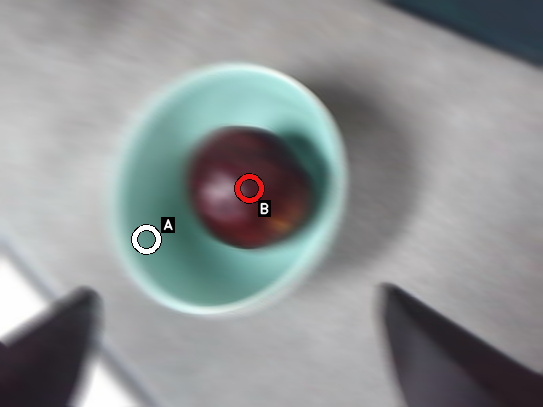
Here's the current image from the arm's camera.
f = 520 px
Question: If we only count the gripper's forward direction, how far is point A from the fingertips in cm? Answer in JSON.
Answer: {"result_cm": 13.5}

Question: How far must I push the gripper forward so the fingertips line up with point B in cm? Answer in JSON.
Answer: {"result_cm": 10.9}

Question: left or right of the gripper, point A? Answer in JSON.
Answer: {"result": "left"}

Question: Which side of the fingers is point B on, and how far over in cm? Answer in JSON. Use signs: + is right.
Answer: {"right_cm": 0.5}

